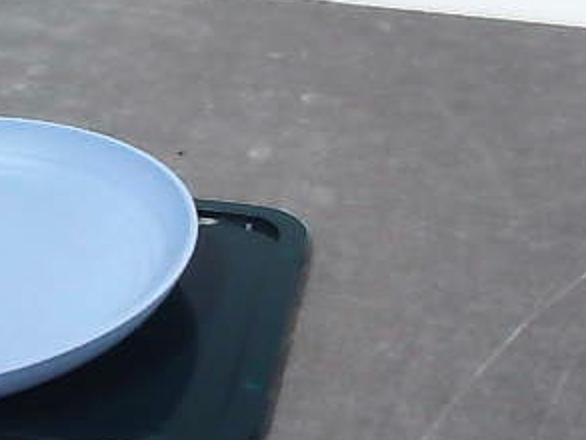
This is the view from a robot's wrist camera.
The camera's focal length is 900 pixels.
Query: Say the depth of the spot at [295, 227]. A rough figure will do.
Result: Depth: 39 cm.
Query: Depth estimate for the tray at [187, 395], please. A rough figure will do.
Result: About 30 cm.
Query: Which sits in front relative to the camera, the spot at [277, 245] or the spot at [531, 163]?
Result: That would be the spot at [277, 245].
